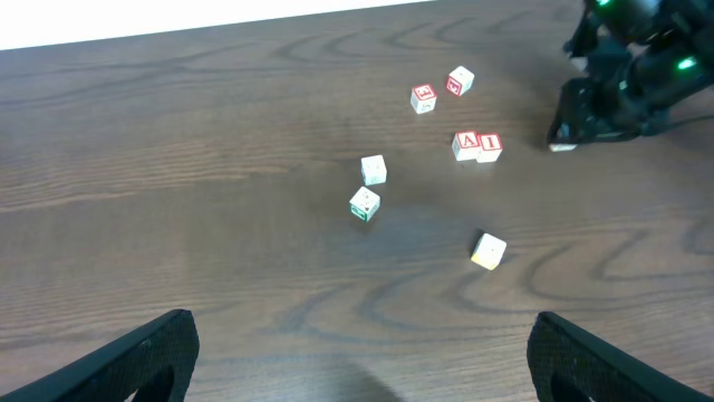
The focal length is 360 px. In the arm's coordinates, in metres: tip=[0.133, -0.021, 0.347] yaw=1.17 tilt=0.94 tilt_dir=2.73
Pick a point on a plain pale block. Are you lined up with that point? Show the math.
Plain pale block: at (486, 256)
Going straight down, the gripper lands at: (355, 375)
Offset right in the image ≈ 0.162 m
Offset up in the image ≈ 0.134 m
Image right, in the arm's axes = (cos(yaw), sin(yaw)) = (cos(1.17), sin(1.17)) = (0.390, 0.921)
Image up, in the arm's axes = (-sin(yaw), cos(yaw)) = (-0.921, 0.390)
Move = offset right * image right + offset up * image up = 0.162 * (0.390, 0.921) + 0.134 * (-0.921, 0.390) = (-0.060, 0.201) m
Target = tip + move = (0.133, -0.021) + (-0.060, 0.201) = (0.073, 0.180) m
Distance to move = sqrt((-0.060)^2 + 0.201^2) = 0.210 m
Lined up (within 0.02 m)? 0.210 >= 0.02, so no
